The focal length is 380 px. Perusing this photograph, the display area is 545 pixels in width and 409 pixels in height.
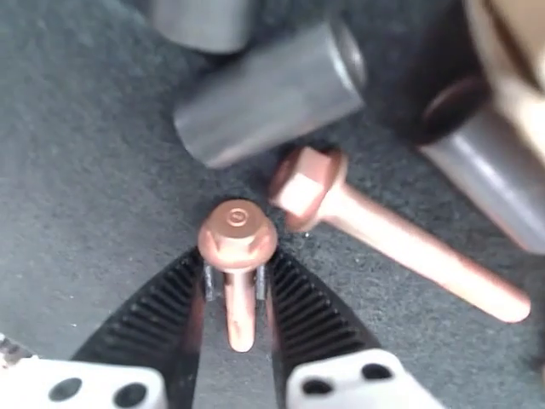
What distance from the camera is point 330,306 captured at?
0.294 feet

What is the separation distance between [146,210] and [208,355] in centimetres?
9.2

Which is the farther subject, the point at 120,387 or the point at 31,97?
the point at 31,97

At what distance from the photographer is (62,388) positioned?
7.1 cm

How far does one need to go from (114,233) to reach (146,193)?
1.14 inches

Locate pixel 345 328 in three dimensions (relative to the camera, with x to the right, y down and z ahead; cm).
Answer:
(1.6, 2.7, 8.5)

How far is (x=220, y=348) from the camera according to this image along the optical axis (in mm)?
161

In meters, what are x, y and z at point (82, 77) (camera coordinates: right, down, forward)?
(-0.040, -0.027, 0.082)

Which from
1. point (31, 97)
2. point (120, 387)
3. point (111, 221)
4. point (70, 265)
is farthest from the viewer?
point (70, 265)

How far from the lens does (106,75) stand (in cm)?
7.9

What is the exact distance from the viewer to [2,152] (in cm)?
11.1

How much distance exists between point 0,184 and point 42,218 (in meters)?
0.016

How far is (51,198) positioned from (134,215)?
0.030 metres

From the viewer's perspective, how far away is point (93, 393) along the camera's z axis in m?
0.069

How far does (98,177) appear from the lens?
0.343ft

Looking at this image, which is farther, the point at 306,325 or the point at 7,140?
the point at 7,140

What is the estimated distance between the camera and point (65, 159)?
10.3cm

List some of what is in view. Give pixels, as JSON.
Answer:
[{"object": "loose sleeve", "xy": [273, 97]}, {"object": "loose bolt", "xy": [400, 233]}]
